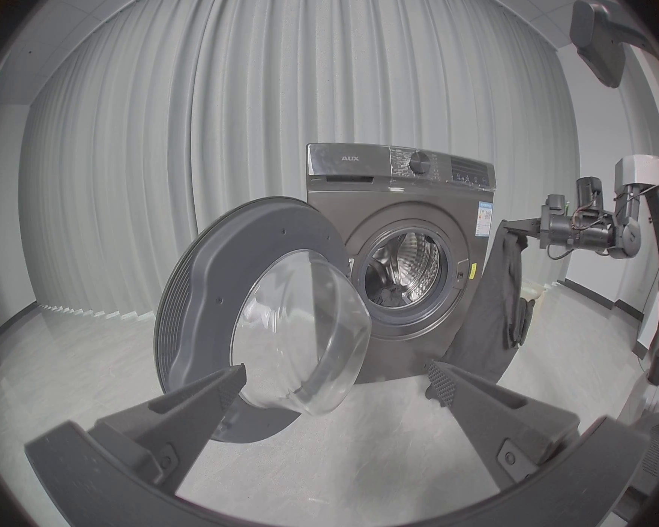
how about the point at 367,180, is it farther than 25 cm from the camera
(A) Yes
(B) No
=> (A)
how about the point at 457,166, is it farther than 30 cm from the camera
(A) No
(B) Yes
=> (B)
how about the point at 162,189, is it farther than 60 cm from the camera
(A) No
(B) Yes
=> (B)
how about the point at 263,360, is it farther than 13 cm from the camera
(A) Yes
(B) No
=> (A)
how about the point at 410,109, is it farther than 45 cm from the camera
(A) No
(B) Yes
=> (B)
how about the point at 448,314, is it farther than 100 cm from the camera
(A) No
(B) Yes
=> (A)
